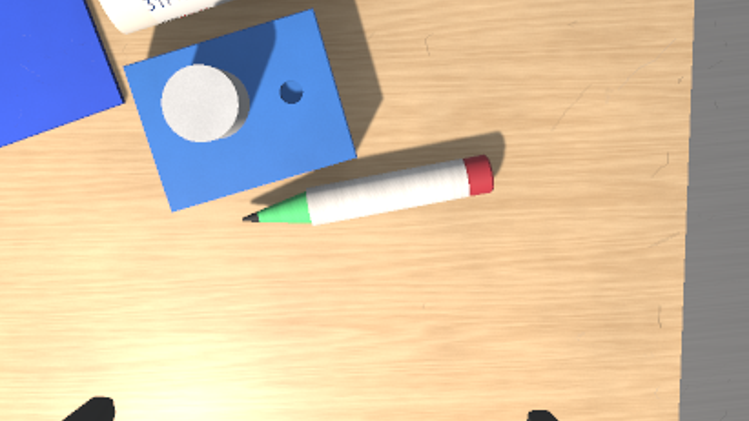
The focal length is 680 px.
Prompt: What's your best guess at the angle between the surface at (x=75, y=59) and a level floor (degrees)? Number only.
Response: 0

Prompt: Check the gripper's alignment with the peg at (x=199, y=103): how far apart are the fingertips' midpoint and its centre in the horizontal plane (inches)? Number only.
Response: 3

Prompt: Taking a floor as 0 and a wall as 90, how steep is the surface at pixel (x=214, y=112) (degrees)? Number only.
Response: 0

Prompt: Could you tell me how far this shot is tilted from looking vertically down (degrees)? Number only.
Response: 9

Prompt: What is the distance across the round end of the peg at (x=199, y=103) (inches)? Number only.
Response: 1

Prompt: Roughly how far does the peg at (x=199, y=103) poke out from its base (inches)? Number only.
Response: 1

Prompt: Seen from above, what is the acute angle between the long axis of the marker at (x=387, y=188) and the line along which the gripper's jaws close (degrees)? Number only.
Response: 12

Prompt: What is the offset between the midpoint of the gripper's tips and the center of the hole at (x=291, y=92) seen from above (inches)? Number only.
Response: 3

